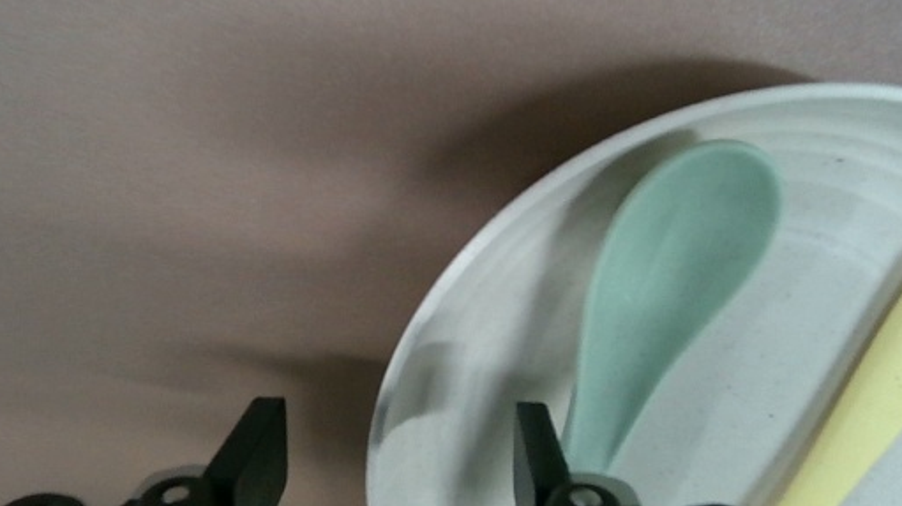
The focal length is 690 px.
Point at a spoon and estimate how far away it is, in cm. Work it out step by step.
Position in the image: (692, 226)
Endpoints: (570, 396), (752, 147)
Apparent span = sqrt((752 - 570)^2 + (396 - 147)^2) = 308 px
Real span: about 7.5 cm
Depth = focal length * real span / apparent span = 690 * 7.5 / 308 = 16.8 cm
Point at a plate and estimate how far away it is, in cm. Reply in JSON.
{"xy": [888, 168], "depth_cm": 16.7}
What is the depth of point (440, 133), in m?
0.17
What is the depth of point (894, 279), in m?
0.18
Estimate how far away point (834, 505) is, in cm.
19.0
